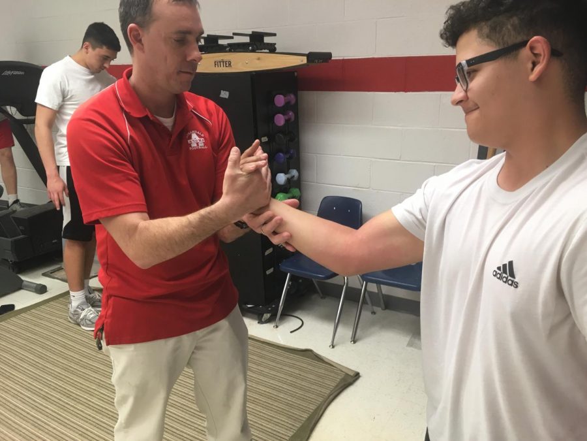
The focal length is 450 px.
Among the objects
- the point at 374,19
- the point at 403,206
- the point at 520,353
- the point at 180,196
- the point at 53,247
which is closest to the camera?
the point at 520,353

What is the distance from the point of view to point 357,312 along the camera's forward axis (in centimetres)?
284

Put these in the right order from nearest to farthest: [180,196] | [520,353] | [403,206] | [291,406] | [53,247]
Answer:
[520,353], [403,206], [180,196], [291,406], [53,247]

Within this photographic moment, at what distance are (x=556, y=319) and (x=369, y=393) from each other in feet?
5.76

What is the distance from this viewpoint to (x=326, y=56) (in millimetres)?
2740

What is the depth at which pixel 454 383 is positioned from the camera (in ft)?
3.15

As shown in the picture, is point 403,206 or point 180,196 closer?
point 403,206

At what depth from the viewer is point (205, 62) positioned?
2.87 metres

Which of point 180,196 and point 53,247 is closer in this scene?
point 180,196

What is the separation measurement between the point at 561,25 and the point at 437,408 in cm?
84

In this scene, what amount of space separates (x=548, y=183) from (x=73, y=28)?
435 centimetres

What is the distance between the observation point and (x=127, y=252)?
4.15ft

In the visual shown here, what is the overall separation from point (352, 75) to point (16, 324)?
2.81 m

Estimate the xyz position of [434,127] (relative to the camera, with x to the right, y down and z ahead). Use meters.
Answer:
(0.85, -0.56, 2.75)

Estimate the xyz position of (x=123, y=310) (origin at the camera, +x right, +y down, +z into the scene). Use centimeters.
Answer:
(-52, 28, 140)

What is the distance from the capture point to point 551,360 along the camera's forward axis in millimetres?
792

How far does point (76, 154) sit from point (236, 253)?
1.85m

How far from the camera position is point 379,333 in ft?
9.55

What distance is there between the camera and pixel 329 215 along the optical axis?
3.10 m

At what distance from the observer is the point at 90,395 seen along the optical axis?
2.40 metres

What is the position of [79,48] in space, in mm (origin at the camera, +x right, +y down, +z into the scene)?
(-1912, -1537, 4055)

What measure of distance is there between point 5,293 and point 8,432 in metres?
1.67

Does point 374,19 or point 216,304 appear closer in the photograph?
point 216,304
